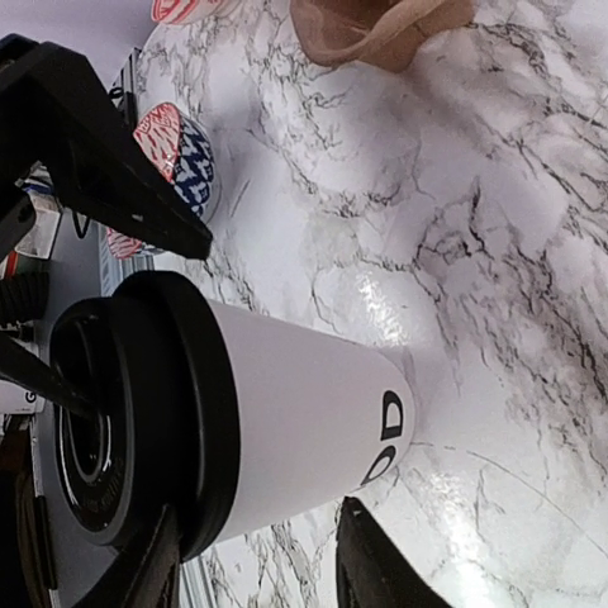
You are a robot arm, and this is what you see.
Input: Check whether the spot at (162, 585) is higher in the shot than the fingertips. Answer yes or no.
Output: No
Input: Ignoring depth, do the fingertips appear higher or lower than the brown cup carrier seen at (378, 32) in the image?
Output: Lower
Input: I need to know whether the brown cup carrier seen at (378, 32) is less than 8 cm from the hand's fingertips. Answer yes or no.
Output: No
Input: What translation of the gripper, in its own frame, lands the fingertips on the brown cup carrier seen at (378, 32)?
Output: Right: 5.2 cm / up: 12.1 cm / forward: 12.7 cm
